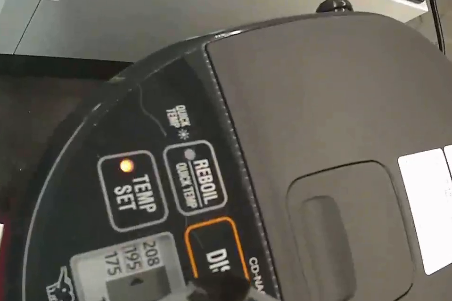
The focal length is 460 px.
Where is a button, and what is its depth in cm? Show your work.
Pixel: (214, 259)
Opposite edges: (190, 257), (241, 247)
Size in pixels = √((241 - 190)² + (257 - 247)²) = 52 px
Actual size ≈ 1.7 cm
Depth = focal length · actual size / size in pixels = 460 · 1.7 / 52 = 15.0 cm
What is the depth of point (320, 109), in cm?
18.2
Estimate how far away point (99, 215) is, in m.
0.130
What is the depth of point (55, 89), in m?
0.467
